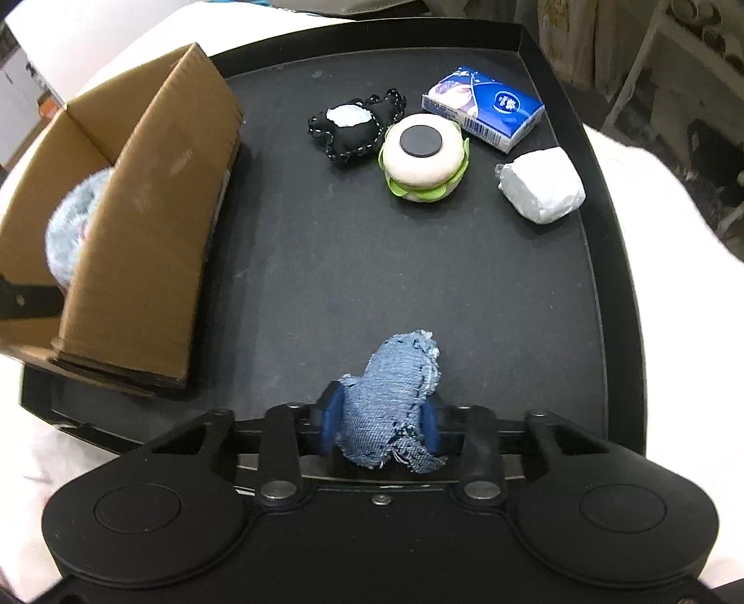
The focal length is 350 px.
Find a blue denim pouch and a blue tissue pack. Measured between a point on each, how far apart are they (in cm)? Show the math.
Blue denim pouch: at (393, 395), depth ≈ 12.0 cm
Blue tissue pack: at (486, 108), depth ≈ 19.3 cm
Difference in the image plane ≈ 17.2 cm
Depth difference = 19.3 - 12.0 = 7.3 cm
Distance = √(difference in the image plane² + depth difference²) = √(17.2² + 7.3²) = 18.7 cm
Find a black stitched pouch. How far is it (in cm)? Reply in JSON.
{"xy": [355, 125], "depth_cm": 20.1}
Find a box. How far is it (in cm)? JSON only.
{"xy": [139, 259], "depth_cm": 12.9}
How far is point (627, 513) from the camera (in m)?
0.04
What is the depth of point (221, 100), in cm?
17.9
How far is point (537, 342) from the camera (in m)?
0.17
